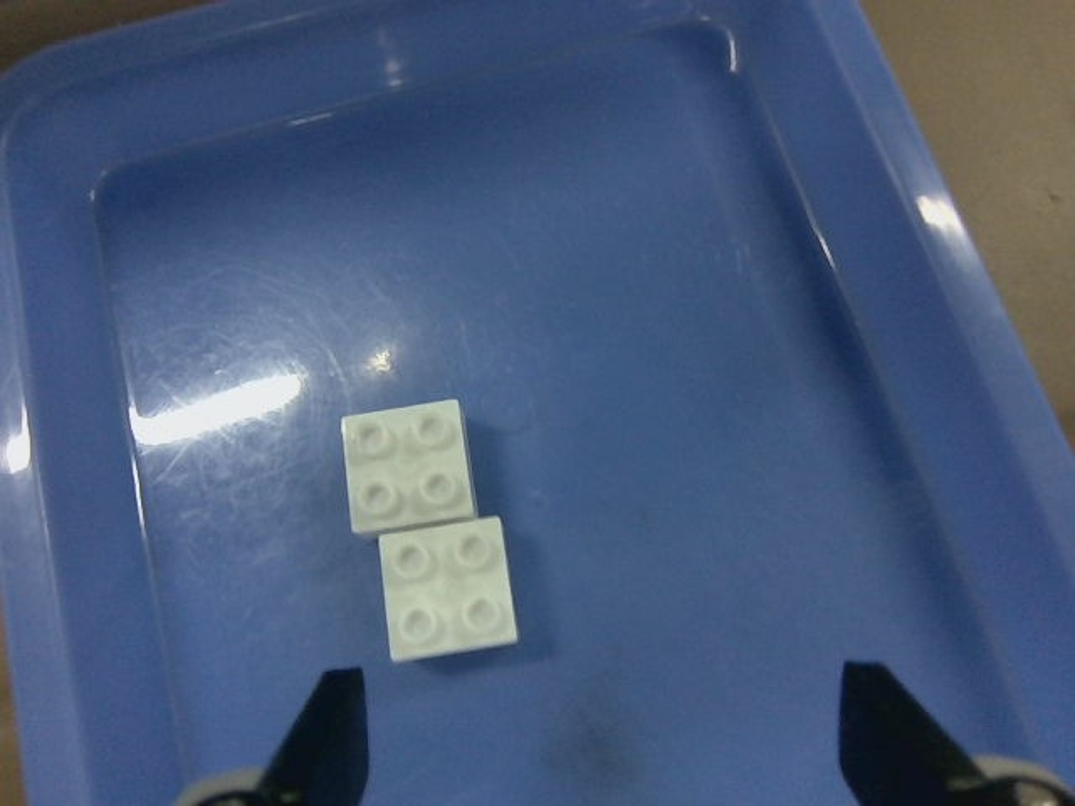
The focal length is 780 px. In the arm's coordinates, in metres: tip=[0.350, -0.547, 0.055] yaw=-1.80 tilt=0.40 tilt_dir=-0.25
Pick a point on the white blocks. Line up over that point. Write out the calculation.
White blocks: at (429, 524)
Spot straight below the gripper: (587, 679)
Gap right in the picture ≈ -0.040 m
Gap up in the picture ≈ 0.040 m
Picture right, in the arm's axes = (cos(yaw), sin(yaw)) = (cos(-1.80), sin(-1.80)) = (-0.227, -0.974)
Picture up, in the arm's axes = (-sin(yaw), cos(yaw)) = (0.974, -0.227)
Move = gap right × picture right + gap up × picture up = -0.040 × (-0.227, -0.974) + 0.040 × (0.974, -0.227) = (0.048, 0.030) m
Goal = tip + move = (0.350, -0.547) + (0.048, 0.030) = (0.398, -0.517) m
Length of the move = √(0.048² + 0.030²) = 0.057 m
Lined up before the move (within 0.02 m)? 0.057 ≥ 0.02, so no
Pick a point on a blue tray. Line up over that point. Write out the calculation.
Blue tray: at (672, 334)
Spot straight below the gripper: (587, 679)
Gap right in the picture ≈ 0.029 m
Gap up in the picture ≈ 0.097 m
Picture right, in the arm's axes = (cos(yaw), sin(yaw)) = (cos(-1.80), sin(-1.80)) = (-0.227, -0.974)
Picture up, in the arm's axes = (-sin(yaw), cos(yaw)) = (0.974, -0.227)
Move = gap right × picture right + gap up × picture up = 0.029 × (-0.227, -0.974) + 0.097 × (0.974, -0.227) = (0.088, -0.050) m
Goal = tip + move = (0.350, -0.547) + (0.088, -0.050) = (0.438, -0.597) m
Length of the move = √(0.088² + (-0.050)²) = 0.101 m
Lined up before the move (within 0.02 m)? 0.101 ≥ 0.02, so no
